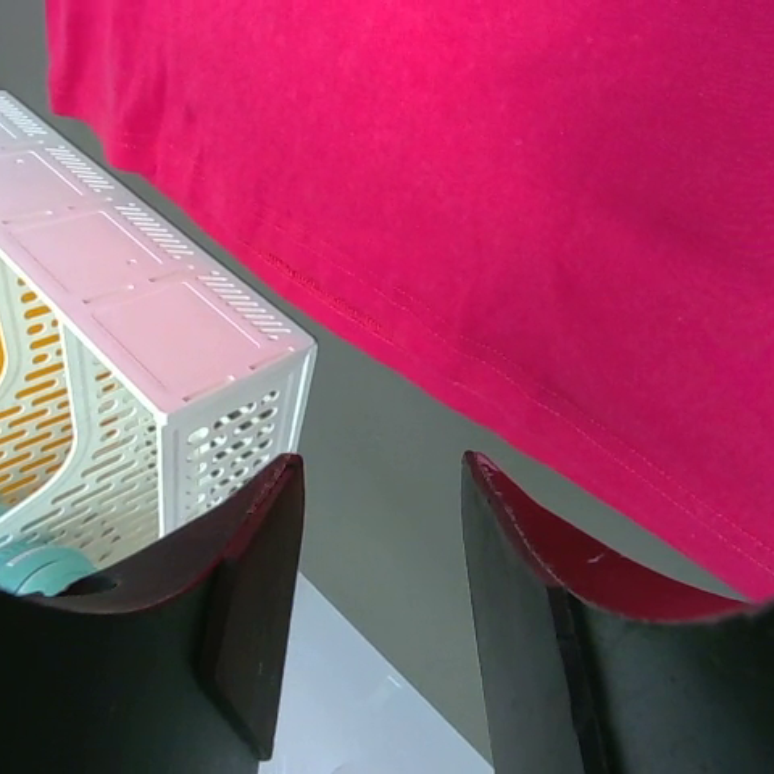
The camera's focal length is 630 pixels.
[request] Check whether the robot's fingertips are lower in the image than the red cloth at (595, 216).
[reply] Yes.
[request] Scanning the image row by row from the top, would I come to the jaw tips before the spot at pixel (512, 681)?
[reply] Yes.
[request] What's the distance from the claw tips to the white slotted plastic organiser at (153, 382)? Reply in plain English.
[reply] Straight-line range from the fingertips to the white slotted plastic organiser: 156mm.
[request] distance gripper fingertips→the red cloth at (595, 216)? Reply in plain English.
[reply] The separation between the fingertips and the red cloth measures 107mm.
